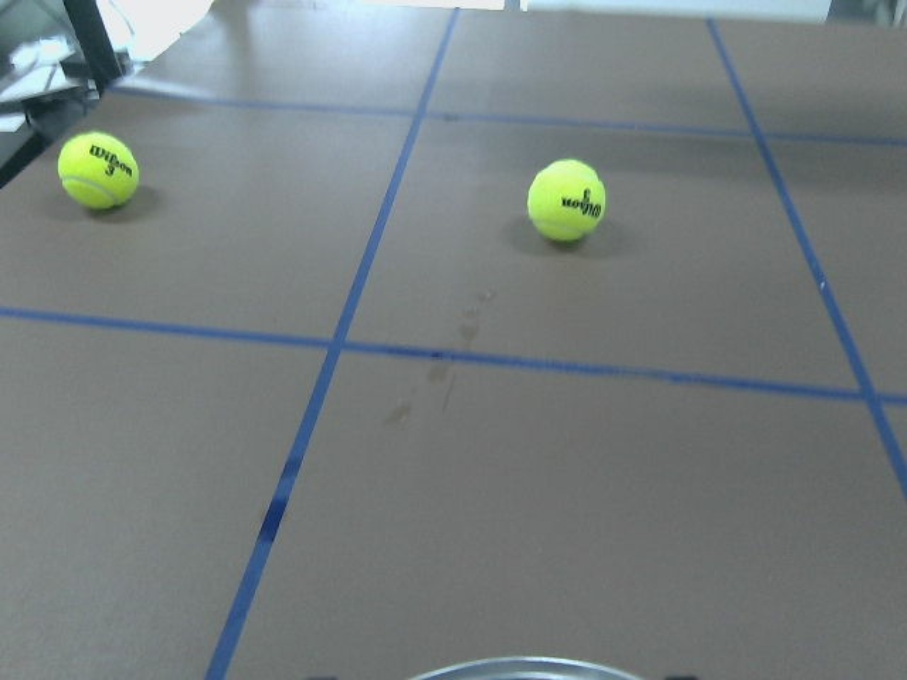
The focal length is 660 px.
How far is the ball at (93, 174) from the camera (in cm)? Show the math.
Real size ~ 7.0 cm
Endpoints: (71, 196), (124, 144)
Size in the image = sqrt((124 - 71)**2 + (196 - 144)**2) = 74 px
Distance from the camera = focal length * real size / size in the image = 660 * 7.0 / 74 = 62.4 cm
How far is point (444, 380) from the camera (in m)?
0.488
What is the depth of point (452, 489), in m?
0.419
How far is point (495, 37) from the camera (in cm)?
98.6
